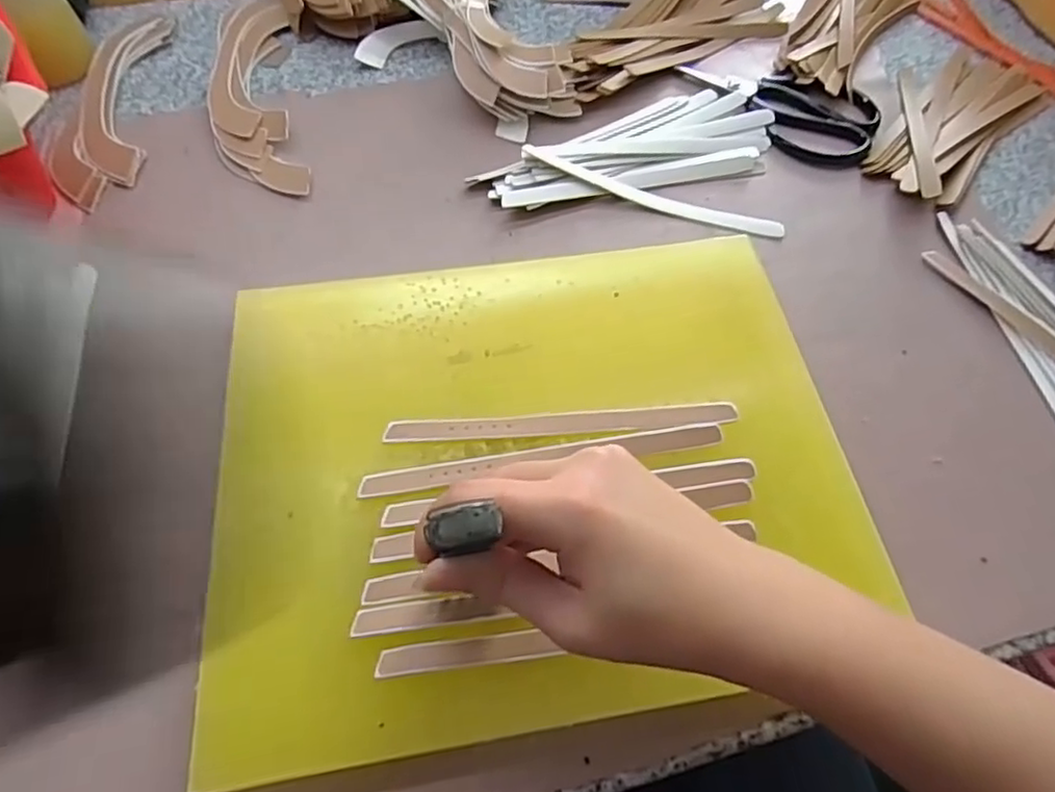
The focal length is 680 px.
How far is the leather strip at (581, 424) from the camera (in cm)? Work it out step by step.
Edge pixels: (384, 433), (738, 413)
Actual size across the view ~ 20.3 cm
Size in pixels = sqrt((738 - 384)**2 + (433 - 413)**2) = 355 px
Depth = focal length * actual size / size in pixels = 680 * 20.3 / 355 = 38.9 cm
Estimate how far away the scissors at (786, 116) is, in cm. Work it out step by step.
Edge pixels: (683, 76), (872, 100)
Actual size across the view ~ 16.1 cm
Size in pixels = sqrt((872 - 683)**2 + (100 - 76)**2) = 191 px
Depth = focal length * actual size / size in pixels = 680 * 16.1 / 191 = 57.3 cm
